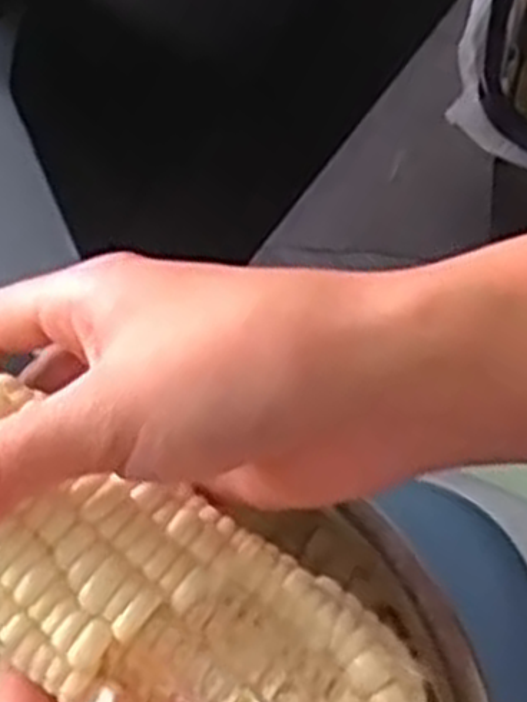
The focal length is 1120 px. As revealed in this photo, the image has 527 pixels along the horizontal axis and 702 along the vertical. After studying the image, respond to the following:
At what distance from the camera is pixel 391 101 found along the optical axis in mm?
841

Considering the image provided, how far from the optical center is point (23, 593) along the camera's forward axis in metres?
0.253

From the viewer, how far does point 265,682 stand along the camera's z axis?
25.5 centimetres

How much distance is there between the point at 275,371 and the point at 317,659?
0.234 feet

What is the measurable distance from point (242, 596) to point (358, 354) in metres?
0.070

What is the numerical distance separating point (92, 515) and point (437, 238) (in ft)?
1.816

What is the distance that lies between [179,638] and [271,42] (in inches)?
18.95

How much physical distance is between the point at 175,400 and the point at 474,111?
1.164 ft

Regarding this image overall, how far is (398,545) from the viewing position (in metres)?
0.326

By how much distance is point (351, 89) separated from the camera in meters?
0.685

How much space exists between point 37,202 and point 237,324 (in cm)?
45.6

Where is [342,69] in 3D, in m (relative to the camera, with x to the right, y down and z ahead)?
(0.050, -0.175, 0.680)

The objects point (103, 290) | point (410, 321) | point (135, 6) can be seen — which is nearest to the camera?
point (410, 321)

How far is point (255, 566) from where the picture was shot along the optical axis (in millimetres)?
266

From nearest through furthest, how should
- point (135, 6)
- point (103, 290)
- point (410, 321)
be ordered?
point (410, 321) → point (103, 290) → point (135, 6)

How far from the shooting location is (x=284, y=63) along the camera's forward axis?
0.673 meters

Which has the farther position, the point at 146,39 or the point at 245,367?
the point at 146,39

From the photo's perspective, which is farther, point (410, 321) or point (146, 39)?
point (146, 39)

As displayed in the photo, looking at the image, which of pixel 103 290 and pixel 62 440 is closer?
pixel 62 440

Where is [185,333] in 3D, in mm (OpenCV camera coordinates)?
(-16, -4, 237)

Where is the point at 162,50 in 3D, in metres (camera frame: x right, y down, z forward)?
(-0.061, -0.180, 0.657)

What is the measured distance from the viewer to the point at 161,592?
0.824 feet

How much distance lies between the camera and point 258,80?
67.3cm
